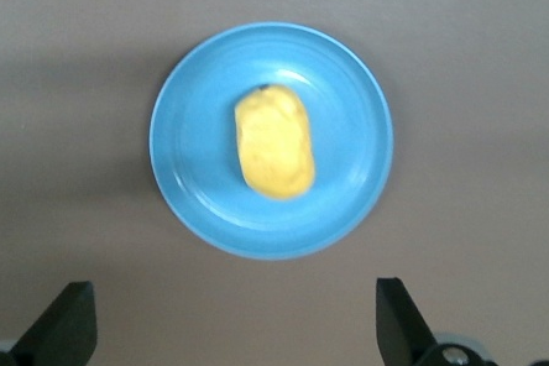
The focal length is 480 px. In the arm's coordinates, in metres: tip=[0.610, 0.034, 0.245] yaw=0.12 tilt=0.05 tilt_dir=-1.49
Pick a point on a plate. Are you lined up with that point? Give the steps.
Plate: pixel (193, 125)
Where the gripper would land: (251, 147)
Offset right in the picture ≈ -0.048 m
Offset up in the picture ≈ 0.010 m
Picture right, in the arm's axes = (cos(yaw), sin(yaw)) = (cos(0.12), sin(0.12)) = (0.993, 0.120)
Picture up, in the arm's axes = (-sin(yaw), cos(yaw)) = (-0.120, 0.993)
Move = offset right × picture right + offset up × picture up = -0.048 × (0.993, 0.120) + 0.010 × (-0.120, 0.993) = (-0.049, 0.004) m
New position = tip + move = (0.610, 0.034) + (-0.049, 0.004) = (0.561, 0.038) m
Length of the move = √((-0.049)² + 0.004²) = 0.049 m
Lined up (within 0.02 m)? 0.049 ≥ 0.02, so no
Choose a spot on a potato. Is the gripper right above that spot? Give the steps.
Potato: pixel (276, 142)
Where the gripper would land: (251, 147)
Offset right in the picture ≈ 0.020 m
Offset up in the picture ≈ 0.004 m
Picture right, in the arm's axes = (cos(yaw), sin(yaw)) = (cos(0.12), sin(0.12)) = (0.993, 0.120)
Picture up, in the arm's axes = (-sin(yaw), cos(yaw)) = (-0.120, 0.993)
Move = offset right × picture right + offset up × picture up = 0.020 × (0.993, 0.120) + 0.004 × (-0.120, 0.993) = (0.019, 0.006) m
New position = tip + move = (0.610, 0.034) + (0.019, 0.006) = (0.629, 0.040) m
Length of the move = √(0.019² + 0.006²) = 0.01992 m
Lined up (within 0.02 m)? 0.01992 < 0.02, so yes
